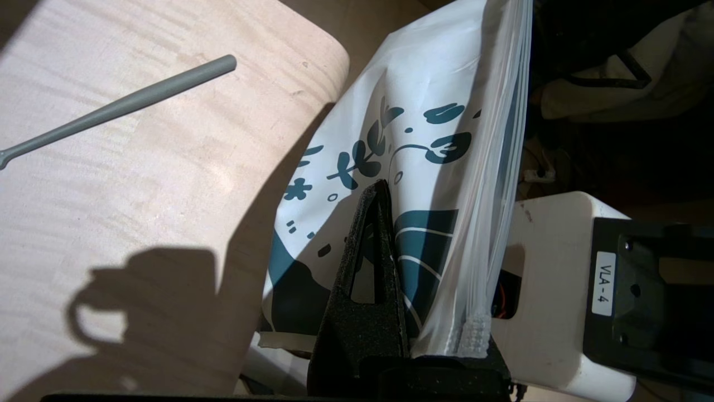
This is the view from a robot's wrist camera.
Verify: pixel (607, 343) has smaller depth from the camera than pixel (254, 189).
Yes
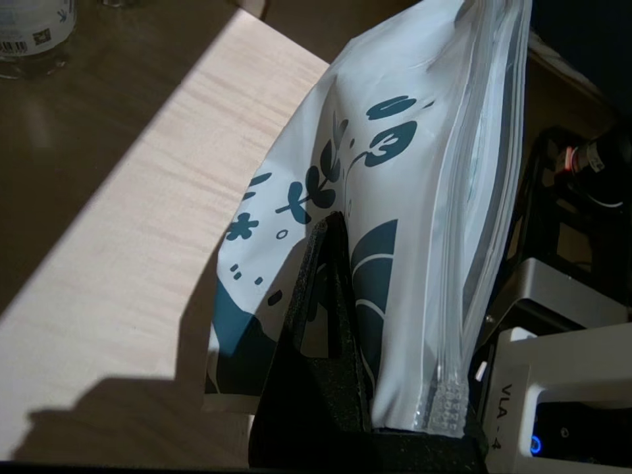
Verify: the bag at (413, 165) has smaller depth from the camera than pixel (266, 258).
Yes
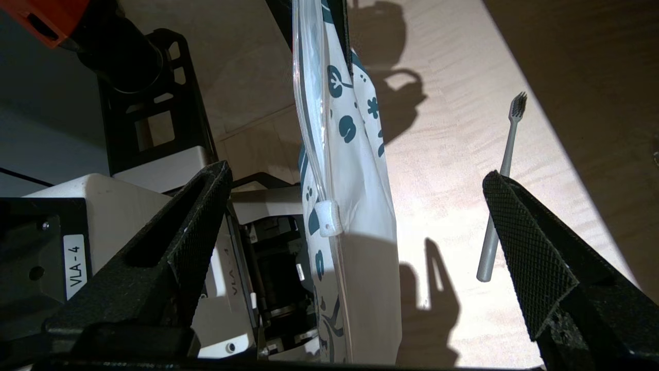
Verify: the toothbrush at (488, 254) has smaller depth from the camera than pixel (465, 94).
Yes
